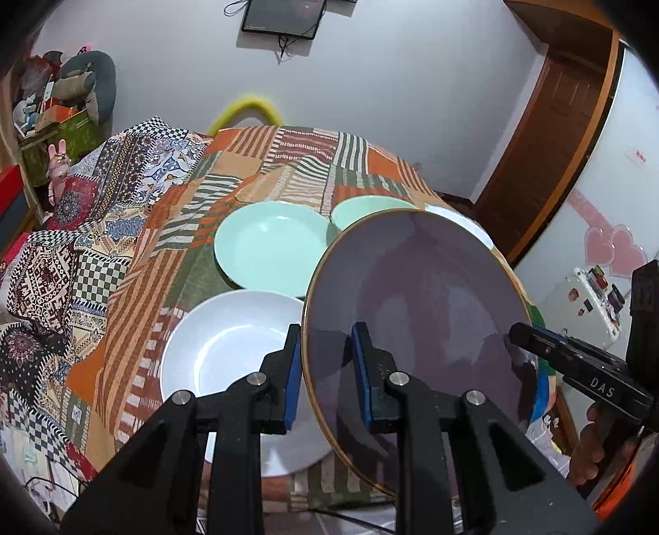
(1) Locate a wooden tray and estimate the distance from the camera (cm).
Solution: I can't tell, because I don't see any wooden tray.
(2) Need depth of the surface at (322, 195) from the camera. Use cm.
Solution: 46.1cm
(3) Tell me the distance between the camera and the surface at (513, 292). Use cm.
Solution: 17.2cm
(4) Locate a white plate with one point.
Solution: (222, 345)
